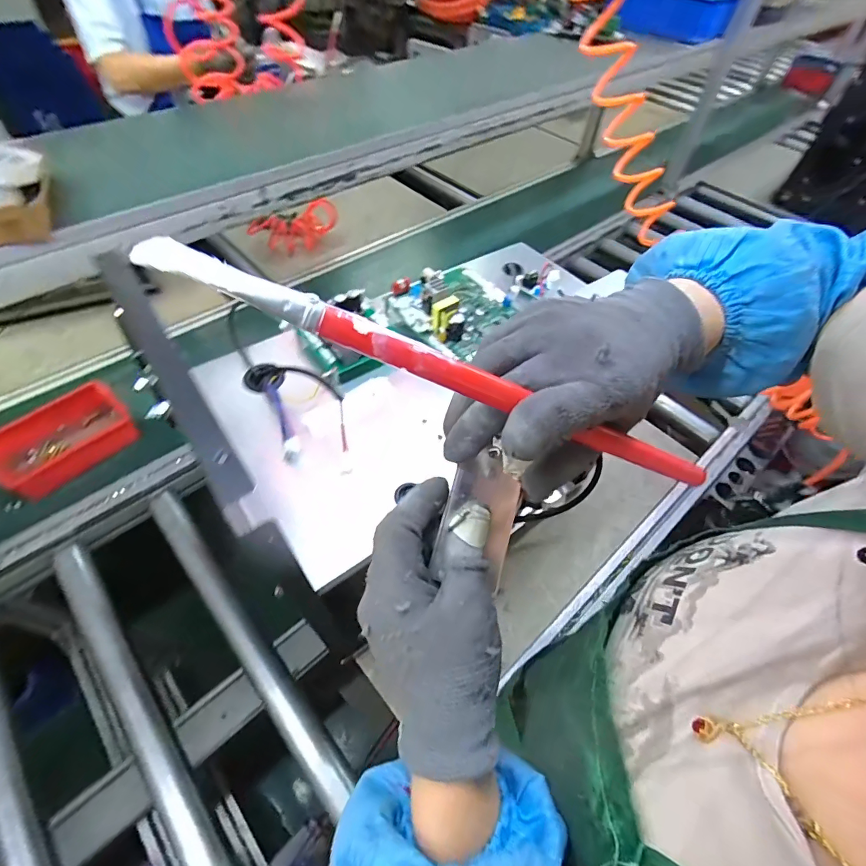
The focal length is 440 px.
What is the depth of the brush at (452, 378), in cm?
20.1
